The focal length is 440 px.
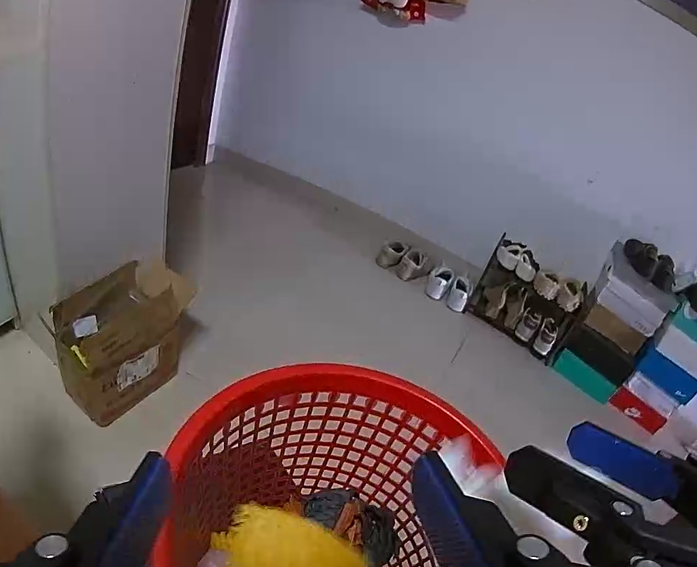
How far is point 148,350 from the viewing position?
0.89 meters

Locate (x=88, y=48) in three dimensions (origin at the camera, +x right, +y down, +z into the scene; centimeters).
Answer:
(-41.5, -42.3, 57.8)

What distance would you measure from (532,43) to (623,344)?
3.731ft

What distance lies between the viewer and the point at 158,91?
0.77 m

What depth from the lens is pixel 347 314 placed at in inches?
56.70

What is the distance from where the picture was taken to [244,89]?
2.01 metres

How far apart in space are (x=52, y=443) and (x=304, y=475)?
80.8 centimetres

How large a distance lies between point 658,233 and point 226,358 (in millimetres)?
1599

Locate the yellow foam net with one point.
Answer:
(296,561)

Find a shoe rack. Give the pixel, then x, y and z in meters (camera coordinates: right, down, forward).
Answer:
[531,298], at (0.675, 0.037, 1.528)

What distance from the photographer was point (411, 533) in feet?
0.90

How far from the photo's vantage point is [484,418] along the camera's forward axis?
1.23 m

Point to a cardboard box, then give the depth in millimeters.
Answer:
(121, 341), 808 millimeters

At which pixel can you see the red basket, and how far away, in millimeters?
(346, 384), 263 millimeters

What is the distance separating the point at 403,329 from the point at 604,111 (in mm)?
1118

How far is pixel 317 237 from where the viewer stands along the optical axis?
1817 mm

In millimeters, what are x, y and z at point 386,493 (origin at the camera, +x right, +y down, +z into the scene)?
(31, 151, 294)

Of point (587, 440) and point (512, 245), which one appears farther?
point (512, 245)

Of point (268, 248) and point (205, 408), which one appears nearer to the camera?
point (205, 408)

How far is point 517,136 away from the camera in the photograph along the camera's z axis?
154.4 cm
